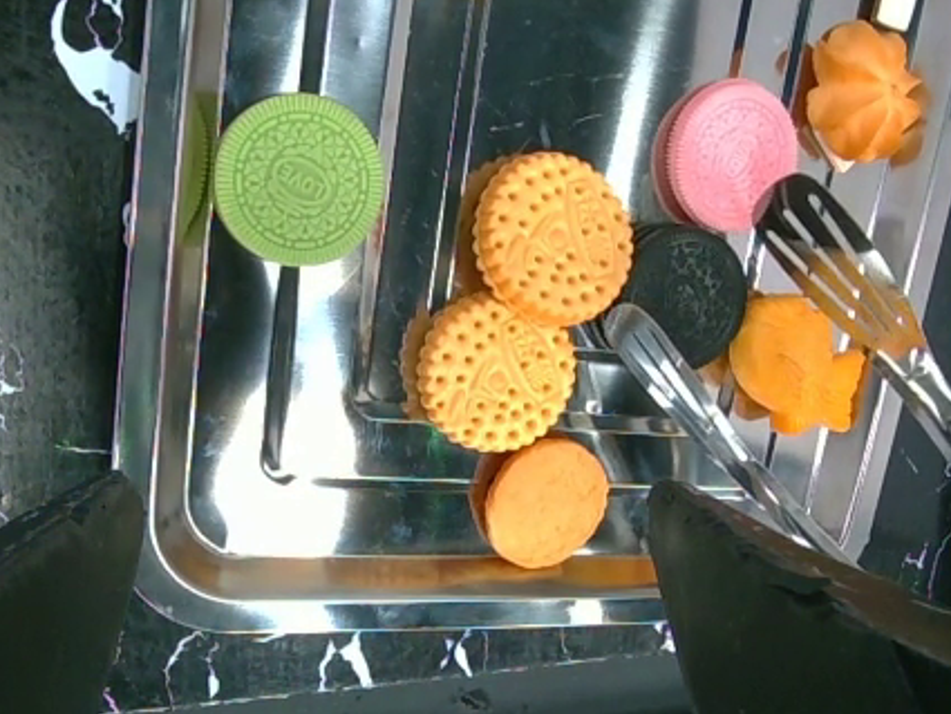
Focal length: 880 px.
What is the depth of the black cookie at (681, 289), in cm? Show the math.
Physical size ≈ 3.2 cm
Endpoints: (655, 319), (724, 242)
Apparent size = √((724 - 655)² + (319 - 242)²) = 103 px
Distance = focal length × physical size / apparent size = 880 × 3.2 / 103 = 27.3 cm
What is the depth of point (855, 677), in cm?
8.3
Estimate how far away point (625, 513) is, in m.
0.289
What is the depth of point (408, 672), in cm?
27.9
